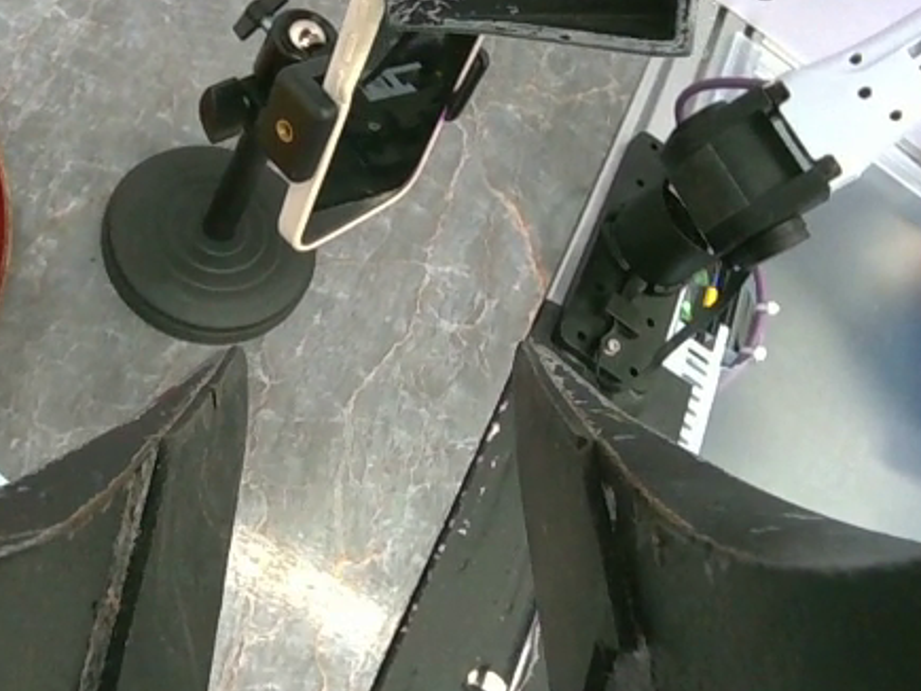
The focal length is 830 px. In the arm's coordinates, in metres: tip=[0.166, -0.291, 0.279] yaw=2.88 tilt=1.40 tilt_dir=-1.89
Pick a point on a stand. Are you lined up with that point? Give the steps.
Stand: pixel (200, 261)
Going straight down, the gripper lands at: (170, 576)
Error right in the picture ≈ -0.007 m (measured parallel to the ground, though from here the point appears right of the landing spot)
Error up in the picture ≈ 0.148 m
Picture right, in the arm's axes = (cos(yaw), sin(yaw)) = (cos(2.88), sin(2.88)) = (-0.966, 0.259)
Picture up, in the arm's axes = (-sin(yaw), cos(yaw)) = (-0.259, -0.966)
Move = error right · picture right + error up · picture up = -0.007 · (-0.966, 0.259) + 0.148 · (-0.259, -0.966) = (-0.032, -0.145) m
New position = tip + move = (0.166, -0.291) + (-0.032, -0.145) = (0.134, -0.436) m
Distance to move = √((-0.032)² + (-0.145)²) = 0.148 m
Lined up (within 0.02 m)? 0.148 ≥ 0.02, so no
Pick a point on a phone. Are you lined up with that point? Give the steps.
Phone: pixel (392, 81)
Going straight down, the gripper lands at: (170, 576)
Error right in the picture ≈ 0.031 m
Error up in the picture ≈ 0.138 m
Picture right, in the arm's axes = (cos(yaw), sin(yaw)) = (cos(2.88), sin(2.88)) = (-0.966, 0.259)
Picture up, in the arm's axes = (-sin(yaw), cos(yaw)) = (-0.259, -0.966)
Move = error right · picture right + error up · picture up = 0.031 · (-0.966, 0.259) + 0.138 · (-0.259, -0.966) = (-0.066, -0.125) m
New position = tip + move = (0.166, -0.291) + (-0.066, -0.125) = (0.100, -0.416) m
Distance to move = √((-0.066)² + (-0.125)²) = 0.141 m
Lined up (within 0.02 m)? 0.141 ≥ 0.02, so no
